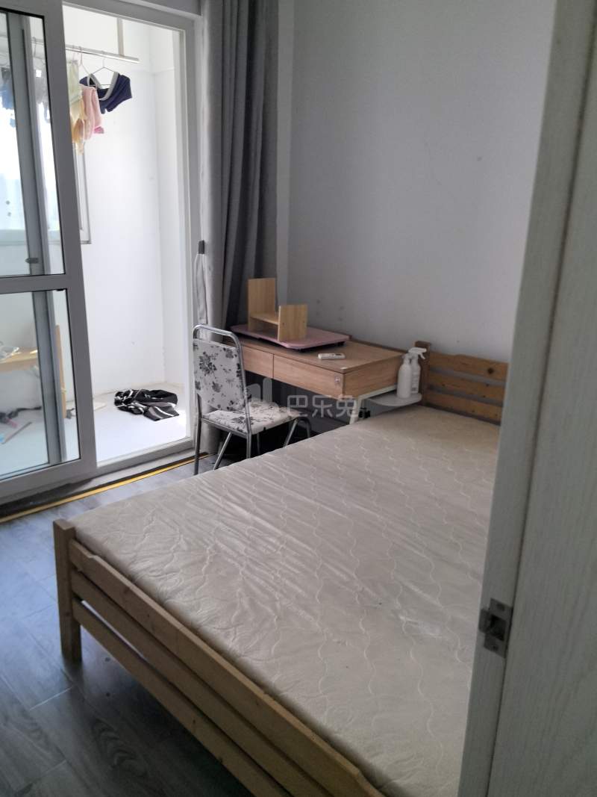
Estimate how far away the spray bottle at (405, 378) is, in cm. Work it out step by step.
Edges: (406, 353), (404, 398)
True size ≈ 23.2 cm
Apparent size = sqrt((406 - 404)^2 + (398 - 353)^2) = 45 px
Focal length ≈ 620 px
Depth = focal length * true size / apparent size = 620 * 23.2 / 45 = 319.6 cm
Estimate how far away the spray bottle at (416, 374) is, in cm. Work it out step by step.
Edges: (420, 346), (411, 396)
True size ≈ 26.6 cm
Apparent size = sqrt((420 - 411)^2 + (396 - 346)^2) = 51 px
Depth = focal length * true size / apparent size = 620 * 26.6 / 51 = 323.4 cm
